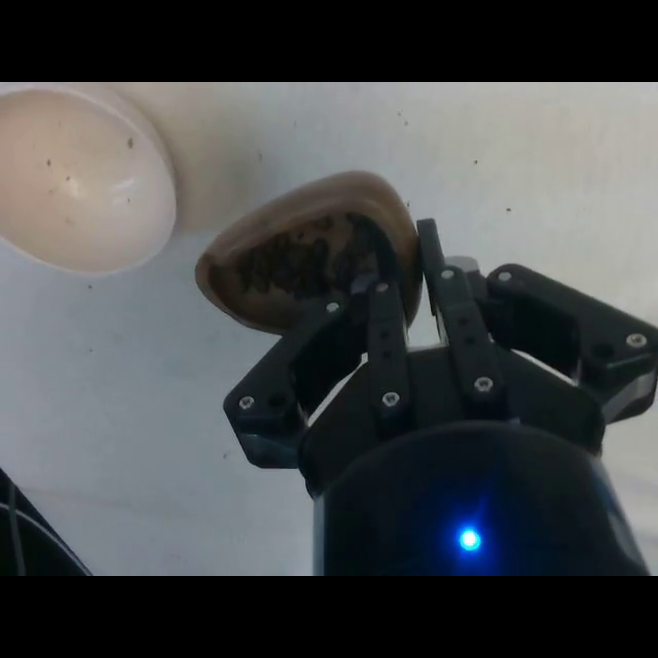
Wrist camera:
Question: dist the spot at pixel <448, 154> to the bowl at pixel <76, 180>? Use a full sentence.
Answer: The segment joining the spot at pixel <448, 154> and the bowl at pixel <76, 180> has a length of 23.8 cm.

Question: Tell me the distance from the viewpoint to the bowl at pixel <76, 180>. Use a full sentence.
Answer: From where the picture was taken, the bowl at pixel <76, 180> is about 40.5 cm away.

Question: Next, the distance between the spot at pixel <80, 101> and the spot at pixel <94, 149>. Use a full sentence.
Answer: The distance from the spot at pixel <80, 101> to the spot at pixel <94, 149> is 3.1 cm.

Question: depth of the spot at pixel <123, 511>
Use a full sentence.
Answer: The image puts the spot at pixel <123, 511> at a depth of 67.9 cm.

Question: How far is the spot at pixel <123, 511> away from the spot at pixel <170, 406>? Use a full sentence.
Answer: The segment joining the spot at pixel <123, 511> and the spot at pixel <170, 406> has a length of 18.8 cm.

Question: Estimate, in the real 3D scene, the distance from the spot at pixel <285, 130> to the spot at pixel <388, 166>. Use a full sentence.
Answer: Between the spot at pixel <285, 130> and the spot at pixel <388, 166>, the distance is 6.9 cm.

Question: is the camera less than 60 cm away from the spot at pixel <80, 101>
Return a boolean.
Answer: True

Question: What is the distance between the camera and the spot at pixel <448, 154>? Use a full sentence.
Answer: The image puts the spot at pixel <448, 154> at a depth of 39.7 cm.

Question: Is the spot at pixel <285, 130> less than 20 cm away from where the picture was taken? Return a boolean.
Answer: False

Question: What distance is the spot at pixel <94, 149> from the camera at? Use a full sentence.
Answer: The camera sees the spot at pixel <94, 149> at a depth of 39.2 cm.

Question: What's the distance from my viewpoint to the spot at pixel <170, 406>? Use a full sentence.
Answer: The z-distance from the camera to the spot at pixel <170, 406> is 56.2 cm.

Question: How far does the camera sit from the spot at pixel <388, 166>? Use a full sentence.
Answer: The spot at pixel <388, 166> is at a depth of 40.3 cm.

